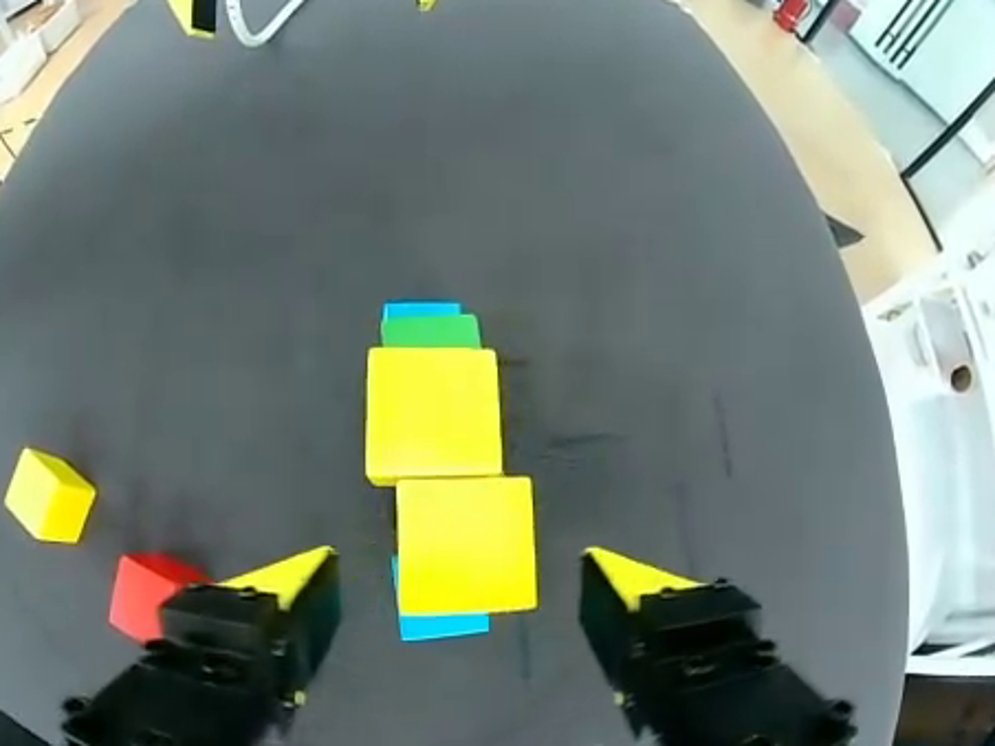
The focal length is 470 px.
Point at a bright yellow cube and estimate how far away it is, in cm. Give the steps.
Position in the image: (430, 399)
Edge pixels: (366, 417), (498, 417)
Apparent span = 498 - 366 = 132 px
Physical span ≈ 2.9 cm
Distance = focal length · physical span / apparent span = 470 · 2.9 / 132 = 10.3 cm
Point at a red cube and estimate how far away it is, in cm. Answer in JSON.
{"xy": [146, 579], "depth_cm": 12.7}
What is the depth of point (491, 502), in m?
0.107
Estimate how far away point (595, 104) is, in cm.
27.7
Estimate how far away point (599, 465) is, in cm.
19.2
